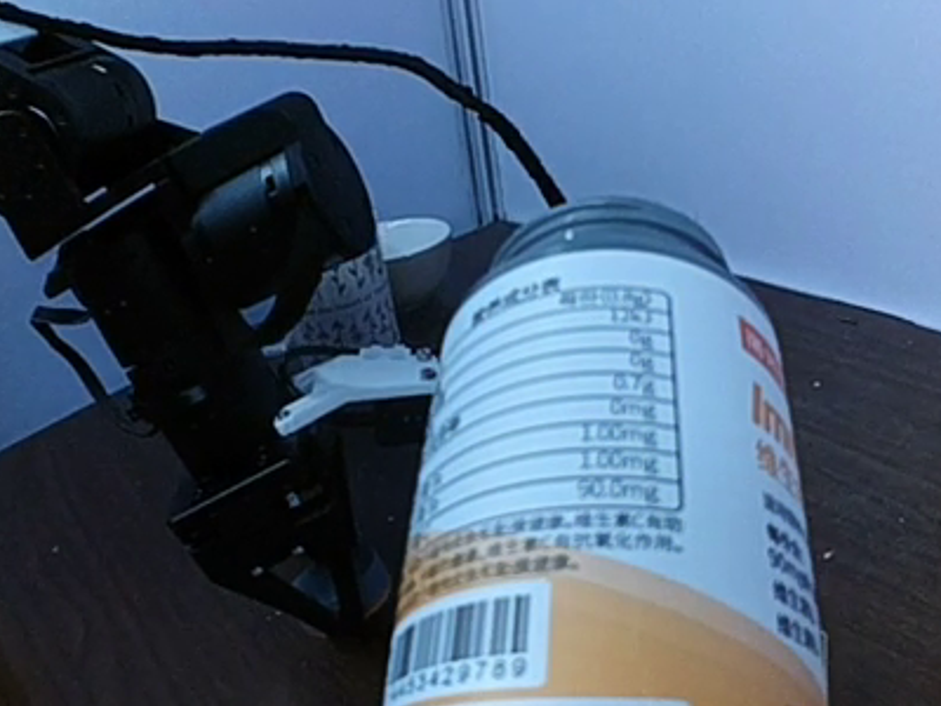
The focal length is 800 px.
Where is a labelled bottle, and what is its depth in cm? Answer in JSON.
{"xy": [601, 535], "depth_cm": 7.6}
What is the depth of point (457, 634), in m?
0.074
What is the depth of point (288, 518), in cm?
30.4
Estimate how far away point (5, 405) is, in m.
0.619
